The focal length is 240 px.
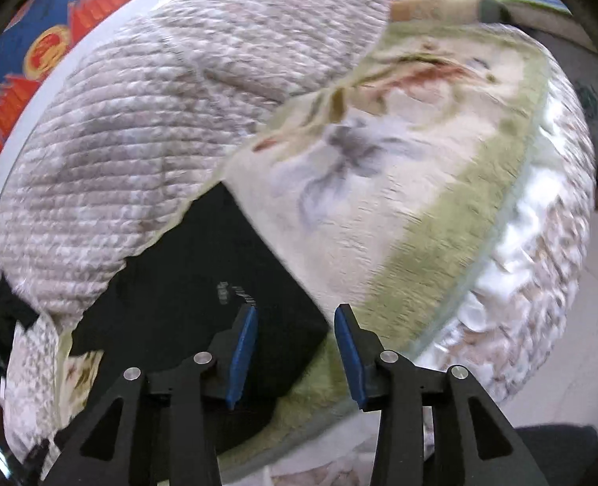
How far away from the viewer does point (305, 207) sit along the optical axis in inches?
9.74

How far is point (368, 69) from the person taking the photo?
45.4 centimetres

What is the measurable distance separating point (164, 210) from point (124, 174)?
0.424 ft

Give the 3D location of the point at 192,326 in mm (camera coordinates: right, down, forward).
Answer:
(-107, 84, 218)

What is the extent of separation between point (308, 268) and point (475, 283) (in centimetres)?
13.4

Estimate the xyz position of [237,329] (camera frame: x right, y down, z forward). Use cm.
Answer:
(-2.6, 3.6, 9.5)

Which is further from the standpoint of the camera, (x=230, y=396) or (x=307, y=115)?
(x=307, y=115)

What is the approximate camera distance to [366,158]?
0.231 meters

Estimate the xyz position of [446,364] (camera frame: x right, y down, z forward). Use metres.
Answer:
(0.095, 0.076, 0.120)

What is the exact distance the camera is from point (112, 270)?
0.470m

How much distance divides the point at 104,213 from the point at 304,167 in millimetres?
482

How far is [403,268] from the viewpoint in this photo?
153mm

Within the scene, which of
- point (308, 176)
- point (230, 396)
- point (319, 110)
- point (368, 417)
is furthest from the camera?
point (319, 110)

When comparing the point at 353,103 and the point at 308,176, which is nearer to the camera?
the point at 308,176

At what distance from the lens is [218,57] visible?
38.2 centimetres

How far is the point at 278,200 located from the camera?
0.941 ft

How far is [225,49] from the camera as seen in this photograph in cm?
38.1

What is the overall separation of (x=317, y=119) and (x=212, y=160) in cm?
26.4

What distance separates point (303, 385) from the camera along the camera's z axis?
0.145m

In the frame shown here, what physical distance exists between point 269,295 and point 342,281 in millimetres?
65

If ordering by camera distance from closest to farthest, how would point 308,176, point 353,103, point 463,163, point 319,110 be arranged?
1. point 463,163
2. point 308,176
3. point 353,103
4. point 319,110

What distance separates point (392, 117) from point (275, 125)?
24.7 centimetres

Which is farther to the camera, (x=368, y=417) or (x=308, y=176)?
(x=308, y=176)
